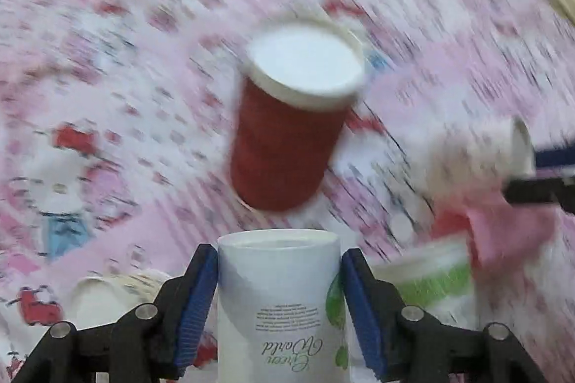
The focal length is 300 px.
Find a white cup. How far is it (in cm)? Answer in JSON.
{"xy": [283, 347], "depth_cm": 9.6}
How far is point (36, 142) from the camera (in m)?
0.23
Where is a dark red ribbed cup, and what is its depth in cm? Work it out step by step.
Pixel: (288, 131)
Opposite edges: (241, 94), (339, 135)
Span in the image = √((339 − 241)² + (135 − 94)²) = 106 px
True span ≈ 5.6 cm
Distance = focal length × true span ÷ span in the image = 300 × 5.6 ÷ 106 = 15.8 cm
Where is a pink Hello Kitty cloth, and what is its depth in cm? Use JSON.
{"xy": [77, 131], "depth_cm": 23.5}
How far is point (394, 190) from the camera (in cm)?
24.3
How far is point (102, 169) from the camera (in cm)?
22.9
